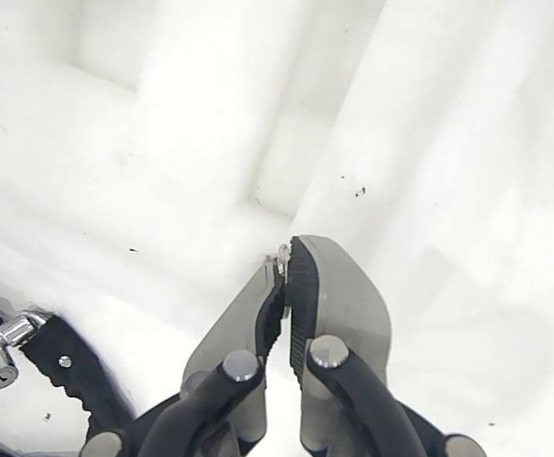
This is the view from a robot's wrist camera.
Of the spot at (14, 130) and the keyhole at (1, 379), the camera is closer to the spot at (14, 130).
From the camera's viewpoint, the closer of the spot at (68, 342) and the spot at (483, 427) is the spot at (483, 427).
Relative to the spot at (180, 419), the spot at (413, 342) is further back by eleven centimetres.
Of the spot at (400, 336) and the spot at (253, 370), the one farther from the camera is the spot at (400, 336).
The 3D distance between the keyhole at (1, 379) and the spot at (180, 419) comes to twenty-one centimetres.
